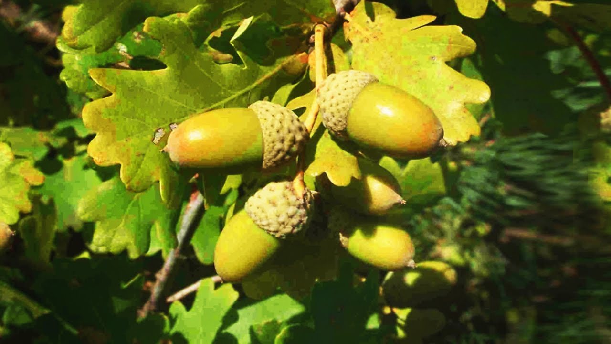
(1) how far away is the scaly acorn cap at (280,209) from the camera in this shot
Solution: around 209mm
(2) how far away is the acorn cap at (279,133) from the camera in this shot
Solution: around 208mm
(3) how far away is the acorn cluster at (330,202) from the camera in this shot
Solution: around 229mm
(4) how far away is the acorn at (239,138) from the camera in this shot
Solution: around 206mm
(5) how far away is the thin branch at (314,103) from the camera in this shot
Solution: around 220mm
